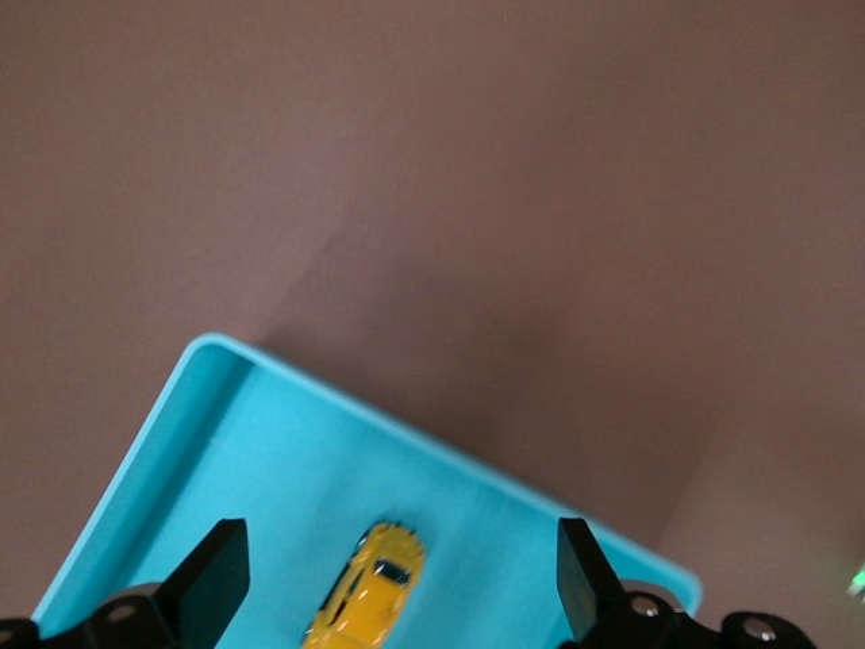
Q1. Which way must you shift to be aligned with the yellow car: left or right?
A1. left

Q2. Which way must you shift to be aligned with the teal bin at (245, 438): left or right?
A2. left

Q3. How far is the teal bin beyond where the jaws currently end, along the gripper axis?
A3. 182 mm

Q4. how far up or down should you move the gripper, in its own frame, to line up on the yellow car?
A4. down 129 mm

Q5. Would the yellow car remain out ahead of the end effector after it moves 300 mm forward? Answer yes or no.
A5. no

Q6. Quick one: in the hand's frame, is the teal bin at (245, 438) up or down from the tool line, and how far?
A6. down 26 mm

